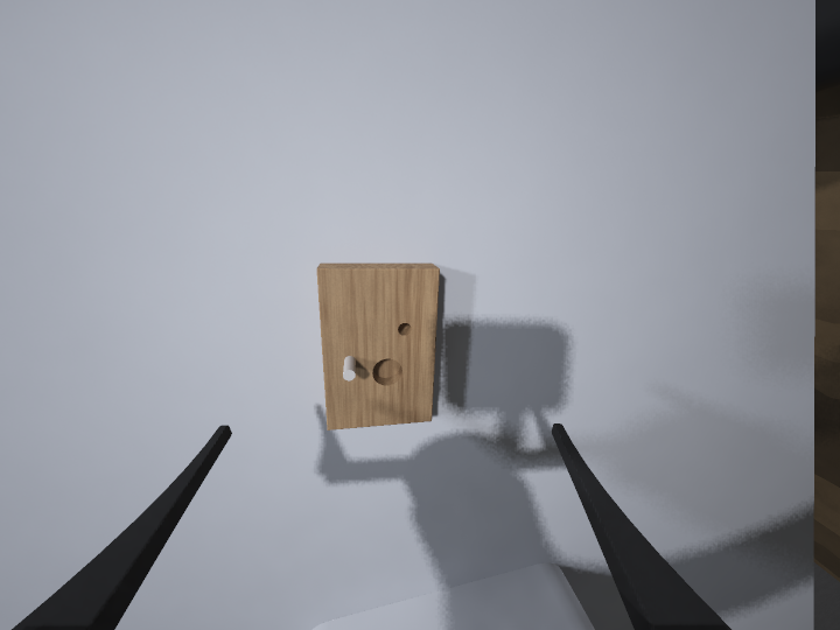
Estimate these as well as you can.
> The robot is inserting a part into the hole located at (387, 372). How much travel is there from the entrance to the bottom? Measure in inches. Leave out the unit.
0.3
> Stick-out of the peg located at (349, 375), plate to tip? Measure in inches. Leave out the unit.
0.5
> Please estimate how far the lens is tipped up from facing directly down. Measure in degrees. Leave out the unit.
21
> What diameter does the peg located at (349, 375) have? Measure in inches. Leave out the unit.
0.2
